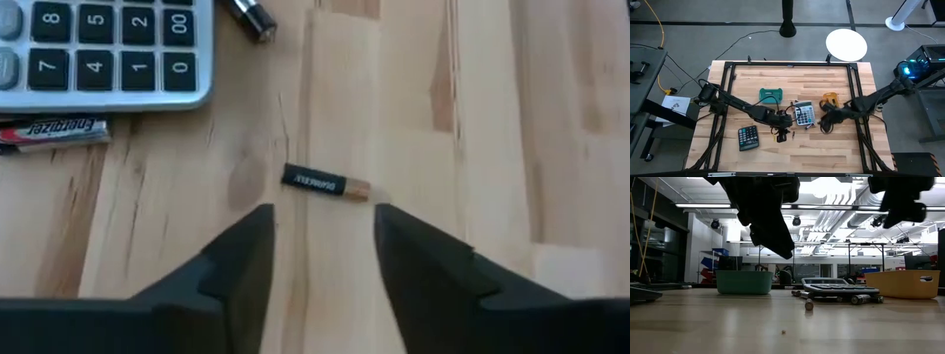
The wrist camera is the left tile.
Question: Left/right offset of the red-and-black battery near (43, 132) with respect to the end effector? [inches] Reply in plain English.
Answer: The off-center distance of the red-and-black battery near (43, 132) from the gripper centerline is 4.7 inches left.

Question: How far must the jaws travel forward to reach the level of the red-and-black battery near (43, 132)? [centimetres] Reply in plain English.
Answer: The forward offset of the red-and-black battery near (43, 132) from the gripper's fingertips along the approach axis is 5.9 centimetres.

